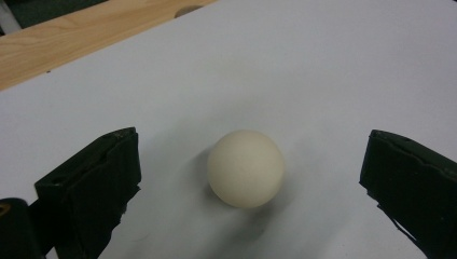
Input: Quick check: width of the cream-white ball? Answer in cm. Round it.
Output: About 4 cm
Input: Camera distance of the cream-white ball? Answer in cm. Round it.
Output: About 11 cm
